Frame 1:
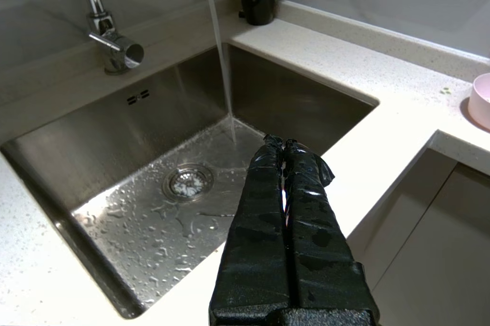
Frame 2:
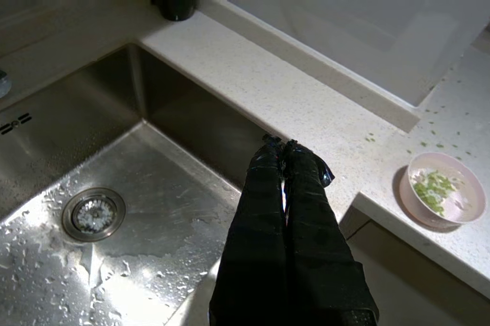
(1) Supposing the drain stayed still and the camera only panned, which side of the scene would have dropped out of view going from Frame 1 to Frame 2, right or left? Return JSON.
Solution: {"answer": "left"}
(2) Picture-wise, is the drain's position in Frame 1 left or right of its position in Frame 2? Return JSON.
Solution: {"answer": "right"}
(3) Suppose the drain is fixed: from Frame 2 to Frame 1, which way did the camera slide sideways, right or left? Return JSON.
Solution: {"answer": "left"}
